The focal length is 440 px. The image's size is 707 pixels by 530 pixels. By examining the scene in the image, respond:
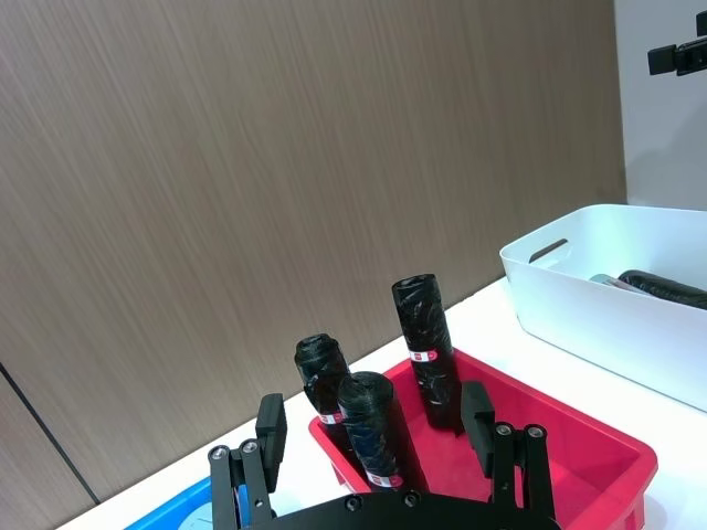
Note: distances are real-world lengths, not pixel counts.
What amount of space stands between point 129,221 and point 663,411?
1.884ft

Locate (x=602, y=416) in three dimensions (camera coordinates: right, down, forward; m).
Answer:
(0.243, 0.155, 0.424)

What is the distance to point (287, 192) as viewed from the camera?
0.55 meters

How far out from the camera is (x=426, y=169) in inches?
25.01

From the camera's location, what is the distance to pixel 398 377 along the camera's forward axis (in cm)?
46.9

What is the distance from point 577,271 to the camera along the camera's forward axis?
62.1cm

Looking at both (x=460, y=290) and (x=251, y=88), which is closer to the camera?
(x=251, y=88)

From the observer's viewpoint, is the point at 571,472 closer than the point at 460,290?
Yes

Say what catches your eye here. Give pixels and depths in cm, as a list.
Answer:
- red bin (573, 453): 35.3 cm
- white box (619, 292): 40.7 cm

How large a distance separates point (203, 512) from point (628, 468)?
1.025 ft

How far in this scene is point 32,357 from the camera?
454mm

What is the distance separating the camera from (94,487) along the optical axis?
503 millimetres

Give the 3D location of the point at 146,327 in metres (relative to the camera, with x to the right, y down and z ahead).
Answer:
(-0.241, 0.079, 0.500)

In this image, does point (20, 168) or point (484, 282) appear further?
point (484, 282)

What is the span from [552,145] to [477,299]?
296mm

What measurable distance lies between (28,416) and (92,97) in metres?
0.34

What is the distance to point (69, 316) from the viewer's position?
1.518 feet

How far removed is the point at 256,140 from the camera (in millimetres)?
520
